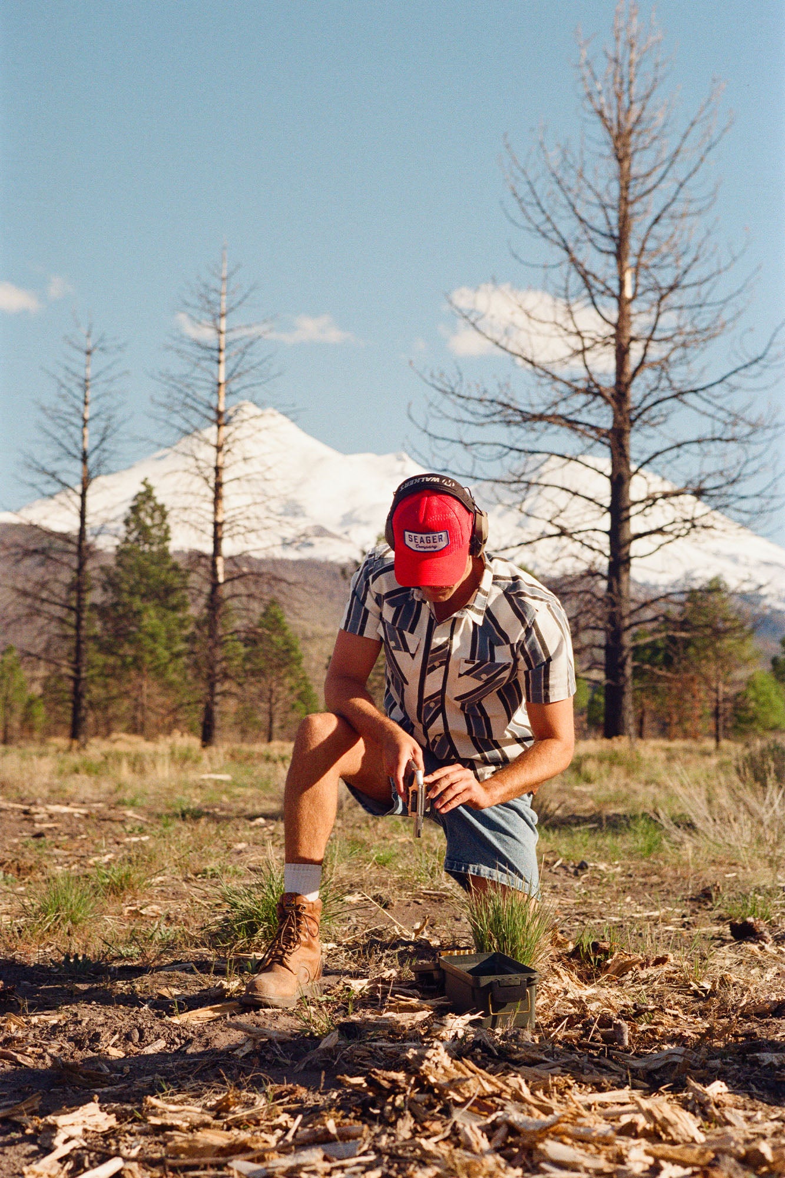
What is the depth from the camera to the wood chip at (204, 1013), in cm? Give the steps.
Opposite edges: (171, 1022), (240, 1004)
Physical size across the line of sight ≈ 22.4 cm
Size in the image = √((240 - 171)² + (1022 - 1004)²) = 71 px
Focal length ≈ 960 px
Distance = focal length · physical size / size in the image = 960 · 22.4 / 71 = 302.9 cm
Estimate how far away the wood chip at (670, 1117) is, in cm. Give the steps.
Opposite edges: (637, 1098), (702, 1142)
Physical size across the line of sight ≈ 17.7 cm
Size in the image = √((702 - 637)² + (1142 - 1098)²) = 78 px
Distance = focal length · physical size / size in the image = 960 · 17.7 / 78 = 217.8 cm
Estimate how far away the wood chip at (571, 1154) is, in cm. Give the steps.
Opposite edges: (536, 1146), (612, 1171)
Physical size across the line of sight ≈ 16.6 cm
Size in the image = √((612 - 536)² + (1171 - 1146)²) = 80 px
Distance = focal length · physical size / size in the image = 960 · 16.6 / 80 = 199.2 cm
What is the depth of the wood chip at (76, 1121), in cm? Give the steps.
Opposite edges: (44, 1120), (116, 1125)
Physical size across the line of sight ≈ 17.1 cm
Size in the image = √((116 - 44)² + (1125 - 1120)²) = 72 px
Distance = focal length · physical size / size in the image = 960 · 17.1 / 72 = 228.0 cm
